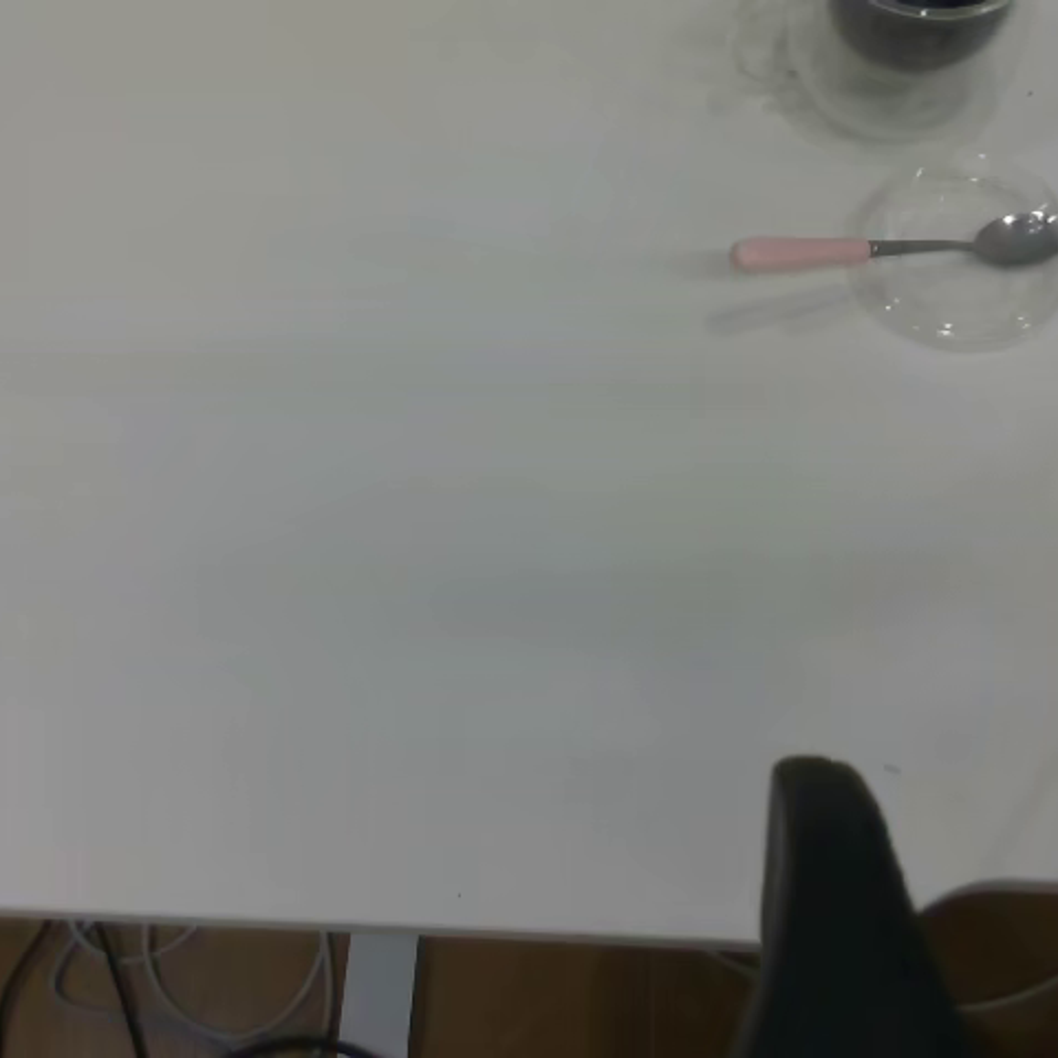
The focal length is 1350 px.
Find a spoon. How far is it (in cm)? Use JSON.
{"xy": [1017, 241], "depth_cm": 55.1}
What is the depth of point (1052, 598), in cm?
49.0
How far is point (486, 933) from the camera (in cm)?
44.9
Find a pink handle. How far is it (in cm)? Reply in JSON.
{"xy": [757, 254], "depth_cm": 55.7}
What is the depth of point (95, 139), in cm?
59.7
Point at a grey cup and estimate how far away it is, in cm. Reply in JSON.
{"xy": [933, 45], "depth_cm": 52.8}
